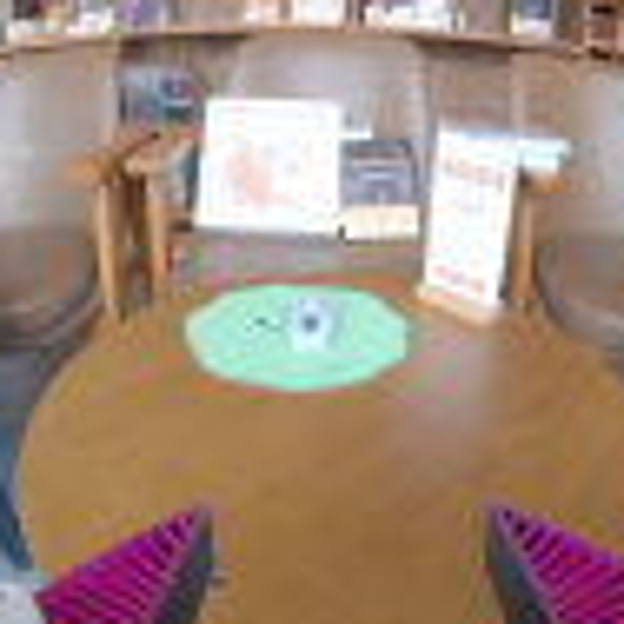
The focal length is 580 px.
- How far away from the viewer does the spot at pixel (560,341) sit? (in mm)
- Roughly 649 millimetres.
- distance from camera to the spot at pixel (142,361)? (in mm)
- Roughly 612 millimetres.
- Can you tell me whether the spot at pixel (215,468) or the spot at pixel (156,49) is closer to the camera?
- The spot at pixel (215,468).
